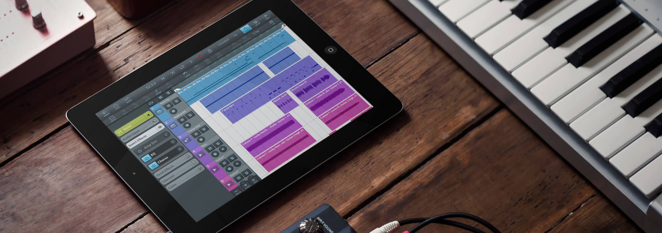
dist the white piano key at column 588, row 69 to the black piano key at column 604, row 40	32 millimetres
